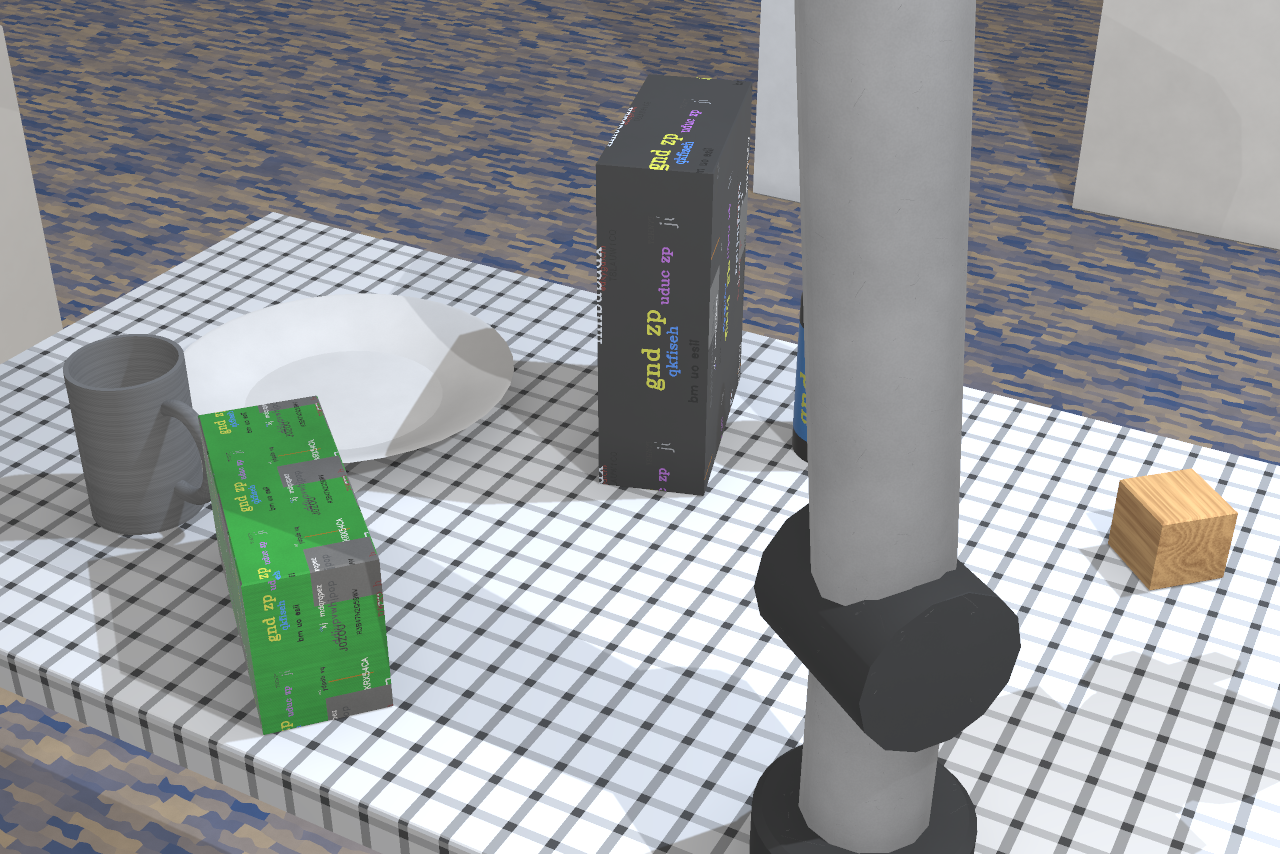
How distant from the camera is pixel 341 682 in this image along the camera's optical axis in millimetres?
829

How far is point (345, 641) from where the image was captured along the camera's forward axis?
0.817 meters

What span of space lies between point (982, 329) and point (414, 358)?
168.3cm

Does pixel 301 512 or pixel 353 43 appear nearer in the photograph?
pixel 301 512

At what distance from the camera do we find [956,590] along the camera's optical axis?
0.639m

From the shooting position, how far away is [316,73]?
12.126 ft

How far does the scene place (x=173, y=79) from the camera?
3.658 m

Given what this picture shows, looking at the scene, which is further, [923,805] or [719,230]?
[719,230]

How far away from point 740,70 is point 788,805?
10.312ft

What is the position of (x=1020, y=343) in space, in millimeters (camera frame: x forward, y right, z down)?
(2634, 605, -133)

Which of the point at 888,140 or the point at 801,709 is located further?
the point at 801,709

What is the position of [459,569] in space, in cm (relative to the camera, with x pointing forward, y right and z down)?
(95.0, -10.4, 8.2)

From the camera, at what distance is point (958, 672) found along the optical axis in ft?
2.158

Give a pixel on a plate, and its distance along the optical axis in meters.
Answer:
(358, 368), 1.141 meters

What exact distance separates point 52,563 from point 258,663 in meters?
0.215

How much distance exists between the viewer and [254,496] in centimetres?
84.4

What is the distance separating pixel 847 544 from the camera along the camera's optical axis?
63.4cm

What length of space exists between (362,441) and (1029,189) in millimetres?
2339
